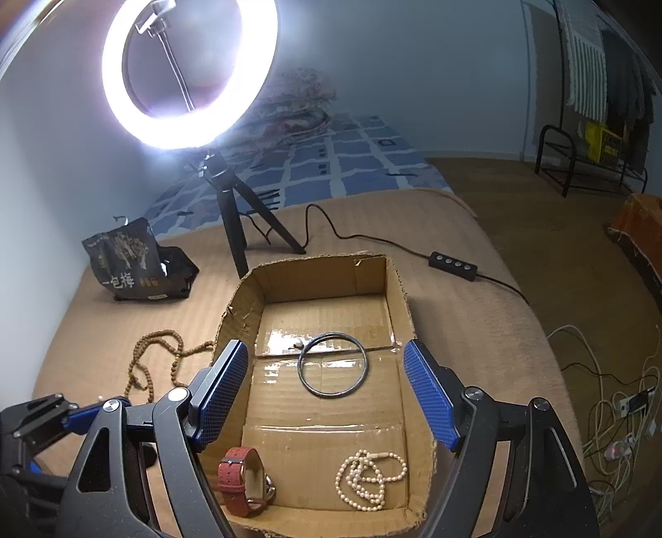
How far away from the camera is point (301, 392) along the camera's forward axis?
0.233 metres

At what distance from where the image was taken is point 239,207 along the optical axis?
590mm

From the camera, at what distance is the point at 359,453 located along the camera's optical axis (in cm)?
17.5

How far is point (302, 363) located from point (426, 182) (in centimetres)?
48.5

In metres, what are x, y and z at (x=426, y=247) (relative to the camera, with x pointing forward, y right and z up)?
(0.362, 0.152, 0.042)

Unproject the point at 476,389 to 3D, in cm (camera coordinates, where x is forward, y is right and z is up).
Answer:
(7.1, 5.2, -4.0)

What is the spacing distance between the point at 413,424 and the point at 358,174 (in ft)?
1.897

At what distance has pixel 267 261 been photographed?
401 millimetres

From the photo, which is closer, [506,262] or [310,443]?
[310,443]

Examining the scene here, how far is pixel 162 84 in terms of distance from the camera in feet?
0.615

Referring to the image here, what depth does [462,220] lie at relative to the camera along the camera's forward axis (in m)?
0.400

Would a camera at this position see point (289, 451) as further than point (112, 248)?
No

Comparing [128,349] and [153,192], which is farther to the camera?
[153,192]

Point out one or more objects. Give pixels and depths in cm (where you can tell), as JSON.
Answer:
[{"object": "pearl necklace", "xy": [368, 480]}, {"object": "brown bead necklace", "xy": [155, 364]}, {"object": "black snack bag", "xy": [137, 261], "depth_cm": 33.3}, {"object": "black tripod", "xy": [232, 209], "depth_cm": 30.4}, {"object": "dark metal bangle", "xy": [333, 359]}, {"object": "red-strap watch", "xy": [244, 480], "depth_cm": 13.3}]

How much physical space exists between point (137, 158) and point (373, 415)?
1.106 meters

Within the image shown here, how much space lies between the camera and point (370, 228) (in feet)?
1.359

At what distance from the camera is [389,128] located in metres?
0.949

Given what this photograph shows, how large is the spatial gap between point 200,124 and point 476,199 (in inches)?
47.57
